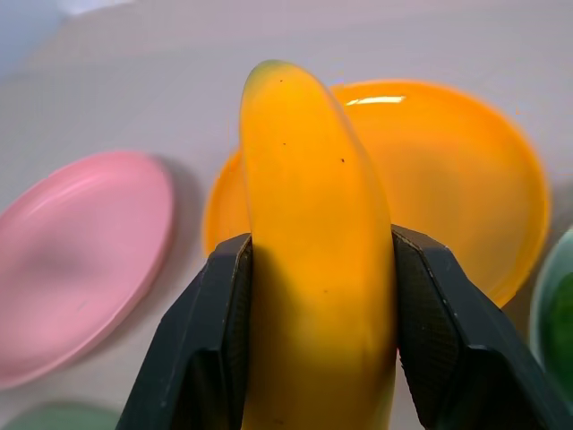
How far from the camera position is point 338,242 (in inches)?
3.07

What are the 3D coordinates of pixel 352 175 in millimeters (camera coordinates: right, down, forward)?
(17, -9, 84)

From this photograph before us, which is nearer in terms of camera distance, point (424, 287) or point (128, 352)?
point (424, 287)

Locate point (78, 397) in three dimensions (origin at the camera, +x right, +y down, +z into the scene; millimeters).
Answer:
(-119, 107, 205)

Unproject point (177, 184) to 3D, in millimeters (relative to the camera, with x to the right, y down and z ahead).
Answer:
(-84, -24, 284)

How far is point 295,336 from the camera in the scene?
7.4 centimetres

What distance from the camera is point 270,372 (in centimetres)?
7.5

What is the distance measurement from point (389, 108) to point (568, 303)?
167 mm

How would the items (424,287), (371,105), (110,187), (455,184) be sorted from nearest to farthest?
(424,287), (455,184), (371,105), (110,187)

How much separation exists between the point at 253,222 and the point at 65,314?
8.43 inches

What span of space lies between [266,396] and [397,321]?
0.109 ft

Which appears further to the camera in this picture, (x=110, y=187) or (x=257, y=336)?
(x=110, y=187)

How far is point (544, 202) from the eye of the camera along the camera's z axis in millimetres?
173

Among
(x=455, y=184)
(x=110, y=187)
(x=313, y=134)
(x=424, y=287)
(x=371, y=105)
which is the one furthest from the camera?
(x=110, y=187)

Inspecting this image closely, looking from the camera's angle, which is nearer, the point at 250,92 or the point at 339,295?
the point at 339,295

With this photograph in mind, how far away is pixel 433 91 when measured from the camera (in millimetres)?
243

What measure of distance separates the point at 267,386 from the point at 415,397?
3.1 cm

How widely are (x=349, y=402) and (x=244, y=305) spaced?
0.03 meters

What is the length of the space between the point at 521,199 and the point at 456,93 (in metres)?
0.09

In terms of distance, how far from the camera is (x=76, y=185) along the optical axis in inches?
12.80

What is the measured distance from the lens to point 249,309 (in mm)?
82

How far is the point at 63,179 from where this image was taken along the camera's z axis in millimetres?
331

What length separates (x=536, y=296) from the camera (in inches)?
5.61
